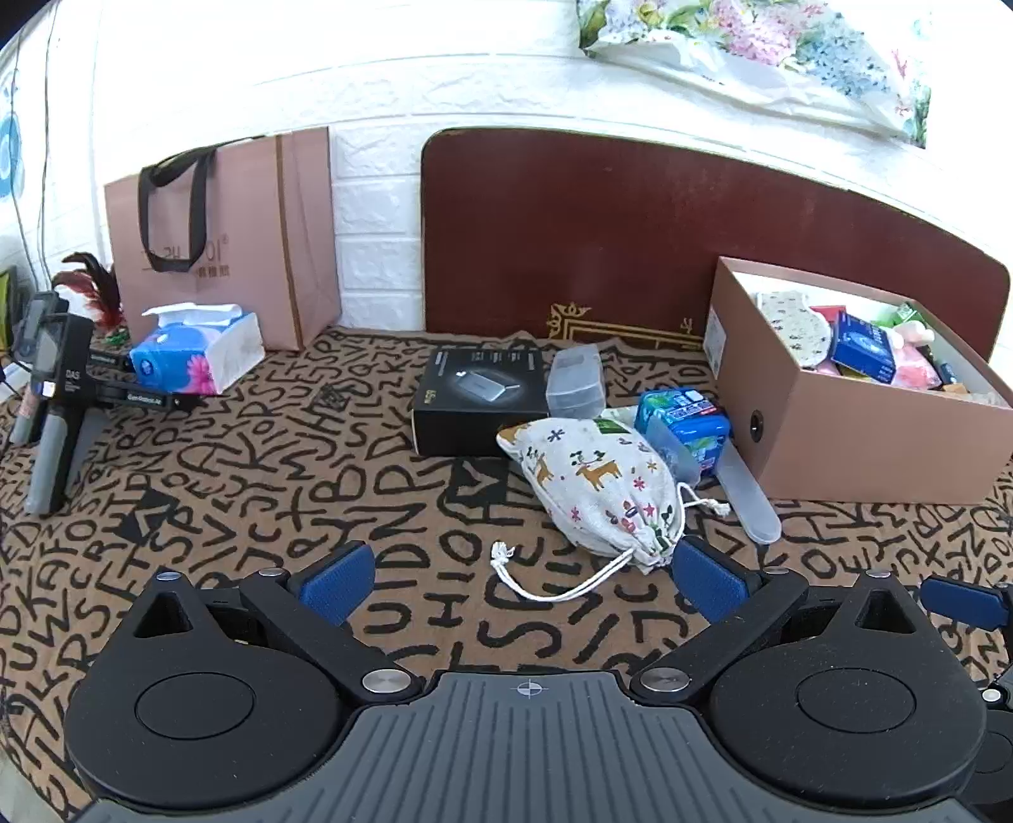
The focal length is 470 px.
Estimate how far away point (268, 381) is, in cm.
44.6
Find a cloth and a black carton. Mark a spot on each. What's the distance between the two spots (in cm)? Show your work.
Cloth: pixel (266, 481), depth ~ 32.6 cm
Black carton: pixel (478, 402), depth ~ 34.7 cm
Gap in the image plane ~ 17.7 cm
Depth gap = 34.7 - 32.6 = 2.1 cm
Distance = sqrt(gap in the image plane**2 + depth gap**2) = sqrt(17.7**2 + 2.1**2) = 17.8 cm
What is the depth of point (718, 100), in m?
0.41
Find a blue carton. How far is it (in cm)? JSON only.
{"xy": [864, 349], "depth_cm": 29.5}
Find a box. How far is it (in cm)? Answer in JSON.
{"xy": [842, 437], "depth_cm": 29.5}
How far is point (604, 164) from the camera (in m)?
0.45
